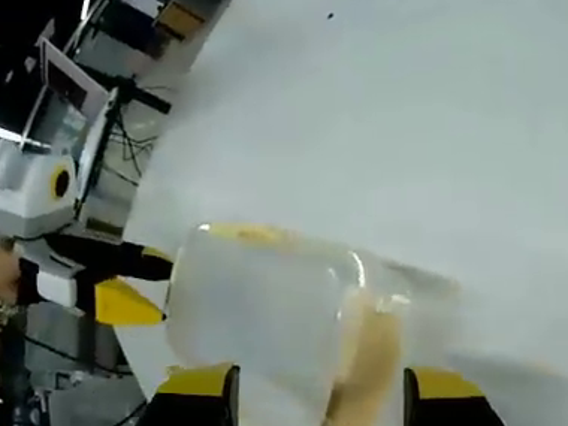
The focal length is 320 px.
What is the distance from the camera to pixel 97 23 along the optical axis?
13.952 feet

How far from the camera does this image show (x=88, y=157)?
648 millimetres

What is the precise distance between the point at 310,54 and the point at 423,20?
148 mm

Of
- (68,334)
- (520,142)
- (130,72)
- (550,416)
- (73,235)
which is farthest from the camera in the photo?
(130,72)

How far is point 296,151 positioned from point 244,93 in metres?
0.189

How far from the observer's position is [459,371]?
0.140 meters

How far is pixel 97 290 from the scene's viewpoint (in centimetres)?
18.7

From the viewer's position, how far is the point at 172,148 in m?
0.595

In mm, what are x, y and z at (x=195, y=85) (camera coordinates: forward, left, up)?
(644, 201, 281)

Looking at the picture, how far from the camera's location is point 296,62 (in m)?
0.361

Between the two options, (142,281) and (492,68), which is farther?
(142,281)

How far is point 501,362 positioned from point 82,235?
1.079ft

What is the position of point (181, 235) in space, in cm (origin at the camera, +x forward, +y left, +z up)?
(43.5, 14.6, -3.1)

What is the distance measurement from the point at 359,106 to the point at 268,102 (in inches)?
5.88

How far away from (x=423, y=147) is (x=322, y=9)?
29.4 centimetres

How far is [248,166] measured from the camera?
357mm

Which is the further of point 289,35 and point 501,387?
point 289,35

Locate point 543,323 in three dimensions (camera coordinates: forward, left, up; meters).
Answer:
(0.115, -0.132, -0.056)

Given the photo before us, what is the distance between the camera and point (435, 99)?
20.5 cm

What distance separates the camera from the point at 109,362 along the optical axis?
1.457 m

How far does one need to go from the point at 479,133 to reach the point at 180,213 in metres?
0.407

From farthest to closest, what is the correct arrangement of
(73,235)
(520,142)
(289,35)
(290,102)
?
(289,35) → (290,102) → (73,235) → (520,142)
